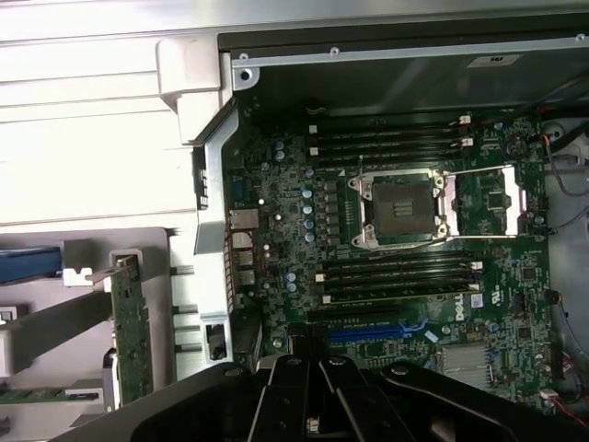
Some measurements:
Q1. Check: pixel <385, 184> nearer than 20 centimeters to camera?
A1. no

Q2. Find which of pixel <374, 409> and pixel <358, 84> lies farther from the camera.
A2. pixel <358, 84>

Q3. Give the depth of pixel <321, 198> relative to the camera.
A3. approx. 34.7 centimeters

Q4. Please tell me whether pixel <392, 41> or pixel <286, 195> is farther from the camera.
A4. pixel <286, 195>

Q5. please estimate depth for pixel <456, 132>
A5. approx. 34.2 centimeters

